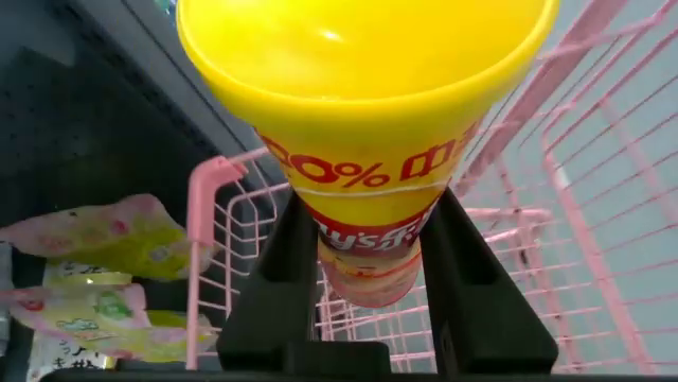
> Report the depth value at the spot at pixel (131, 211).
The depth is 36.3cm.
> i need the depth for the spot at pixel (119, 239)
The camera is 38.8cm from the spot at pixel (119, 239).
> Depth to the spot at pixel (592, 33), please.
Estimated at 29.8cm.
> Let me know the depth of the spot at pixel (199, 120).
I'd estimate 41.9cm.
